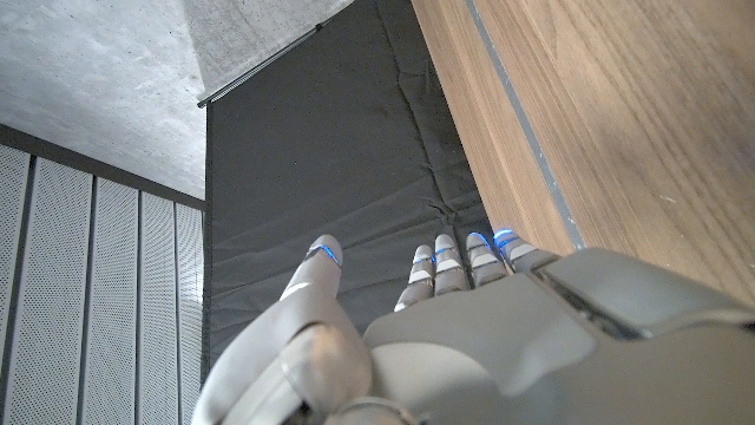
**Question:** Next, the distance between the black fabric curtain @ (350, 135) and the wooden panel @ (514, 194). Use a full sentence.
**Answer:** Going straight from the black fabric curtain @ (350, 135) to the wooden panel @ (514, 194) covers 0.552m.

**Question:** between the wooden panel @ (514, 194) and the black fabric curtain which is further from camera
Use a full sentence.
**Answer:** Given the wooden panel @ (514, 194) and the black fabric curtain, the farther one from the lens is the black fabric curtain.

